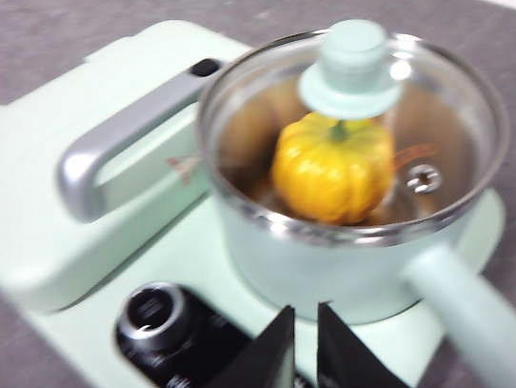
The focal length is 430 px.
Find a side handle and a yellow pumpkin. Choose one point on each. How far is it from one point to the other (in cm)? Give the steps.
Side handle: pixel (86, 155), depth ≈ 23.9 cm
Yellow pumpkin: pixel (331, 167), depth ≈ 25.8 cm
Offset in the image plane ≈ 13.7 cm
Depth offset = 25.8 − 23.9 = 1.9 cm
Total distance = √(offset in the image plane² + depth offset²) = √(13.7² + 1.9²) = 13.8 cm
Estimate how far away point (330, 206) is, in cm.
26.3
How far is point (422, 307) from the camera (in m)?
0.253
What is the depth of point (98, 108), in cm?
32.7
